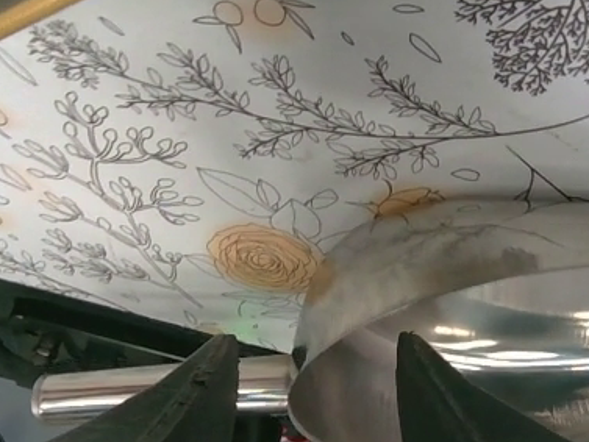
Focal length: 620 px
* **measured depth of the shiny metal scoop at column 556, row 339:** 20.6 cm
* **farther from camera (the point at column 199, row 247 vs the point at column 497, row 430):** the point at column 199, row 247
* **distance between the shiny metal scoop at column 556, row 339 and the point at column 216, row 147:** 13.3 cm
